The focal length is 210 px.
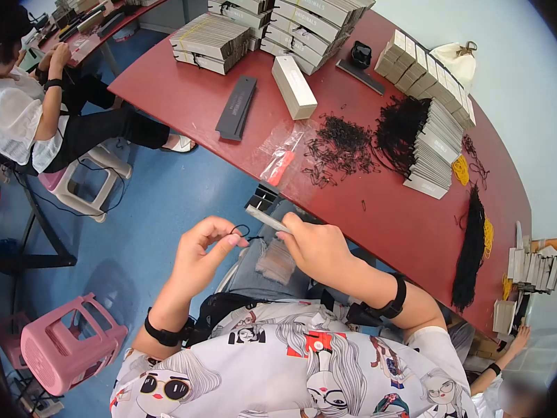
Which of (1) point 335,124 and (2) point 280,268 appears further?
(2) point 280,268

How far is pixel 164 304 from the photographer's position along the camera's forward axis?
0.795ft

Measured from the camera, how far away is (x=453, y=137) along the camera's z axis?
375mm

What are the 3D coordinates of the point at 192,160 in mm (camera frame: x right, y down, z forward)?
(-468, -266, 1083)

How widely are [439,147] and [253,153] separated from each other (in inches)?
16.19

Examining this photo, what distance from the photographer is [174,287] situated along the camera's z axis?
242mm

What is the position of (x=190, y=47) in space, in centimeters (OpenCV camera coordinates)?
(-15.9, -29.5, 28.2)

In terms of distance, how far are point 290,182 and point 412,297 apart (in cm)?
27.2

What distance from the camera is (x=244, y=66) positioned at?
361 millimetres

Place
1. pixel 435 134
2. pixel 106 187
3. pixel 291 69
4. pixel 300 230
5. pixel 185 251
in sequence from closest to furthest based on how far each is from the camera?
pixel 185 251, pixel 300 230, pixel 291 69, pixel 435 134, pixel 106 187

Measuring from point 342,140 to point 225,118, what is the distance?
20.4cm

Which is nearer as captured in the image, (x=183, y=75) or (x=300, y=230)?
(x=300, y=230)

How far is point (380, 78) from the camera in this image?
1.410 feet

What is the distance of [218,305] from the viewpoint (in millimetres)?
493

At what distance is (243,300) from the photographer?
1.583 ft

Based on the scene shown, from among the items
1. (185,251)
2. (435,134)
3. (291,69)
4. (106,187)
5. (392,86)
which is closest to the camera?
(185,251)

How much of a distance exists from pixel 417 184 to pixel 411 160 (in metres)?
0.054

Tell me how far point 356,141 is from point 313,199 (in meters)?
0.150

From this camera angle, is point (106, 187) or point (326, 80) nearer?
point (326, 80)

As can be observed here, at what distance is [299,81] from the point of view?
0.316 meters

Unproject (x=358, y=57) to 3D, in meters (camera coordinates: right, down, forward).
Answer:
(0.203, -0.383, 0.413)

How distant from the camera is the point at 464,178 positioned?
0.431 metres

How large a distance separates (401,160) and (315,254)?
27.8 centimetres
